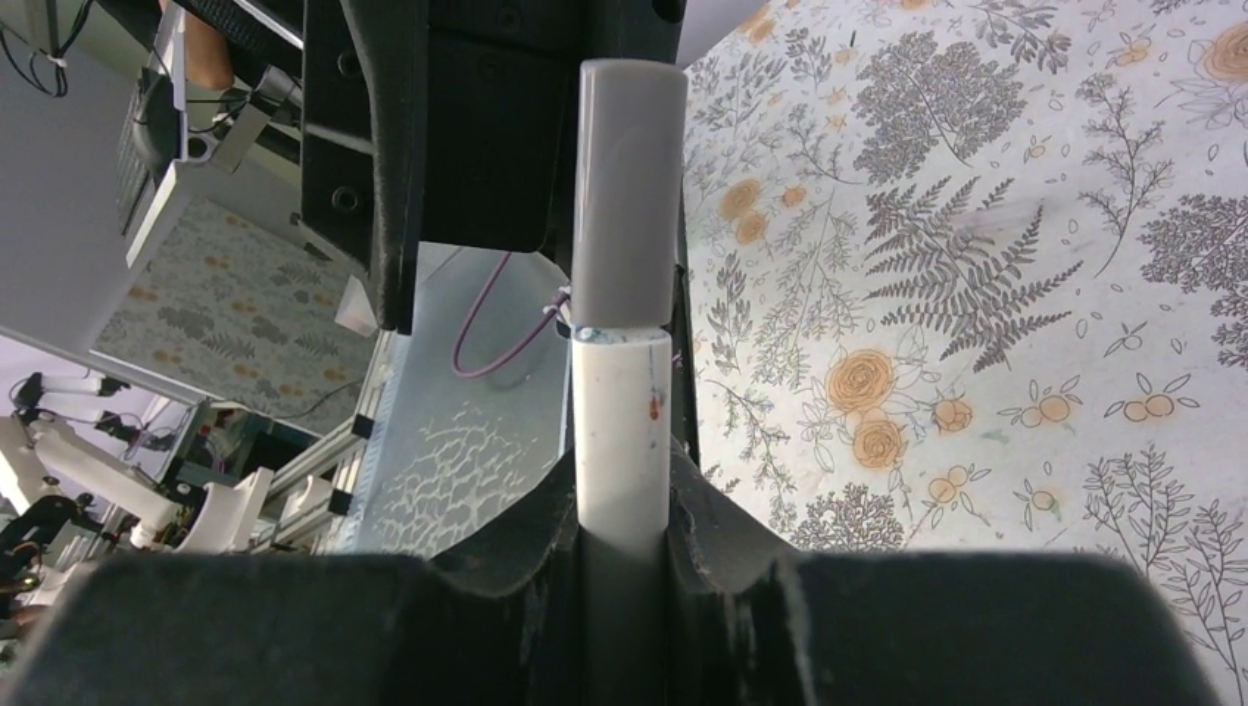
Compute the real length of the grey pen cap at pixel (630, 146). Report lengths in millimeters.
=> 30
